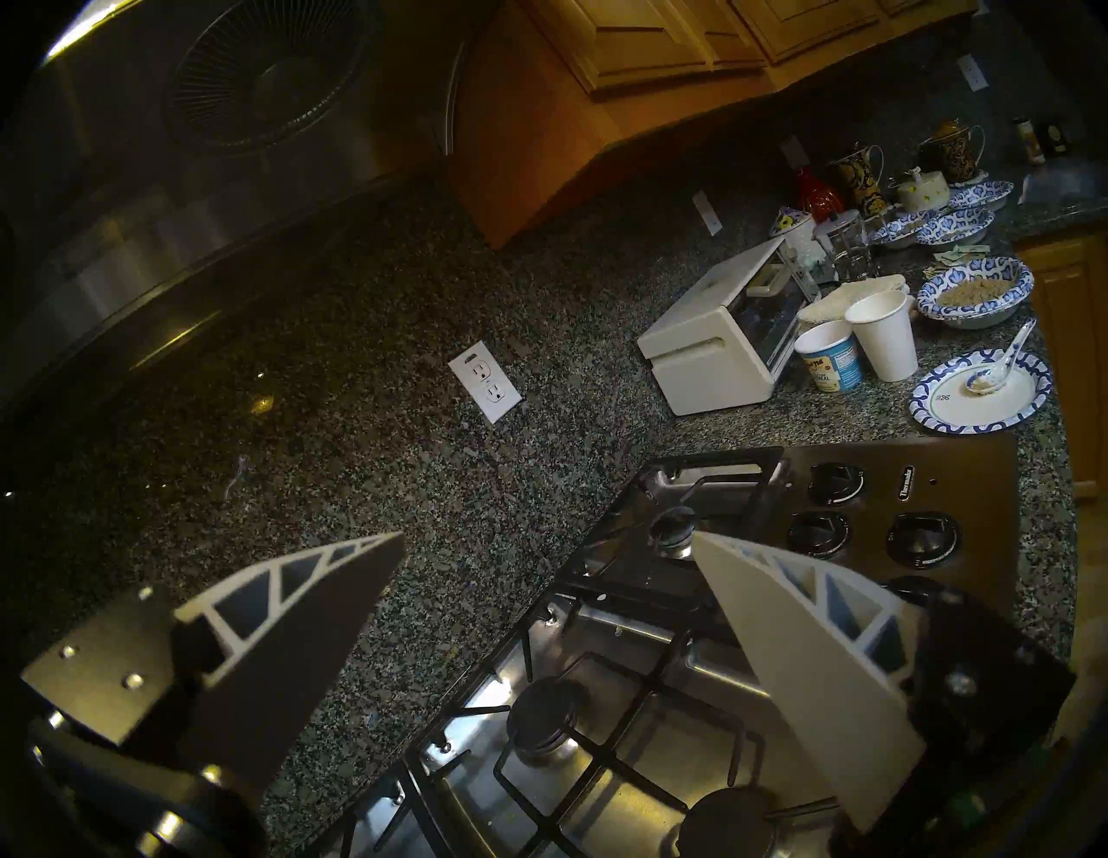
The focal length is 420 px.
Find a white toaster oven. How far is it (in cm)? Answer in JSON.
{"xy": [717, 350], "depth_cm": 70.2}
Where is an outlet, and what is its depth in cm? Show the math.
Position in the image: (475, 367)
Endpoints: (464, 351), (506, 411)
Apparent span = √((506 − 464)² + (411 − 351)²) = 73 px
Physical span ≈ 11.1 cm
Depth = focal length × physical span ÷ apparent span = 420 × 11.1 ÷ 73 = 63.9 cm
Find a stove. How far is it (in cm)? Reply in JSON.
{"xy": [617, 728], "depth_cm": 35.2}
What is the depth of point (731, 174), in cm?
114.6
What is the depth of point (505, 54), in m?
0.454
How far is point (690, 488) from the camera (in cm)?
60.7
